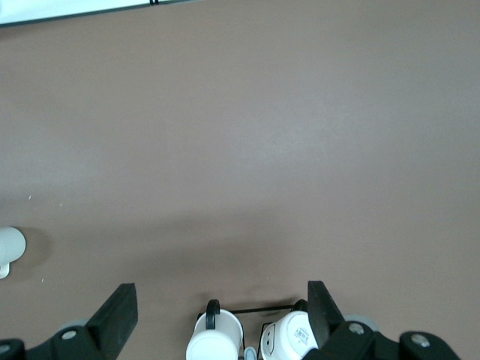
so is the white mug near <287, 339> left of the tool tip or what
no

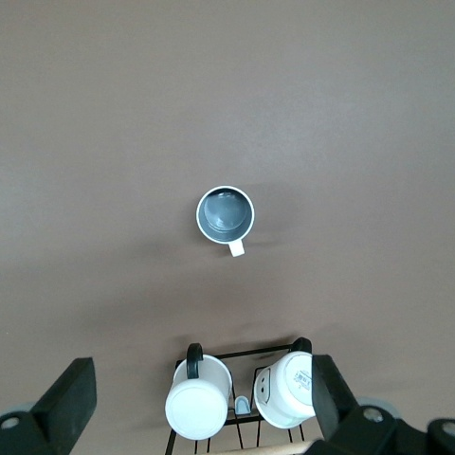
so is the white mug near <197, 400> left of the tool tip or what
yes

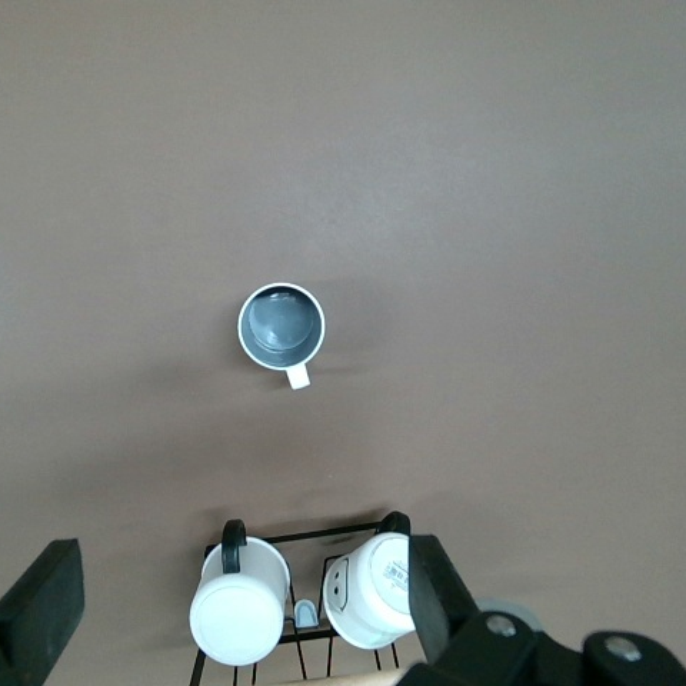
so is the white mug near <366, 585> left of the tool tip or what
no

